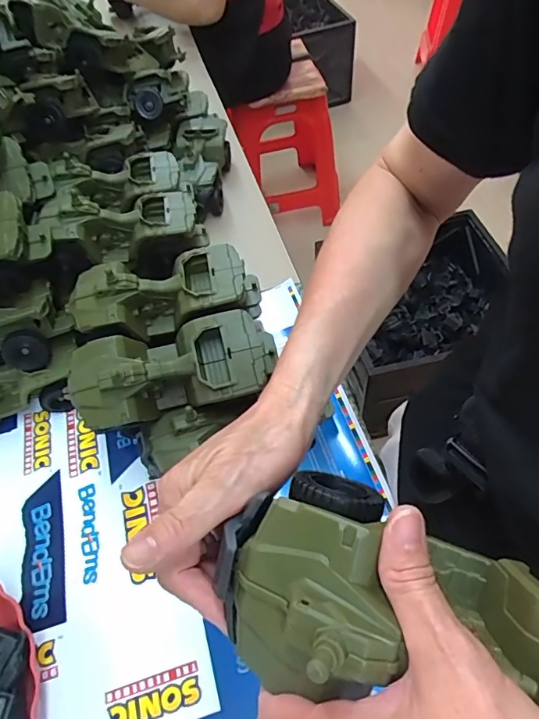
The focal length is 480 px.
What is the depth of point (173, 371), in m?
0.416
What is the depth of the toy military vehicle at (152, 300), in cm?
49.1
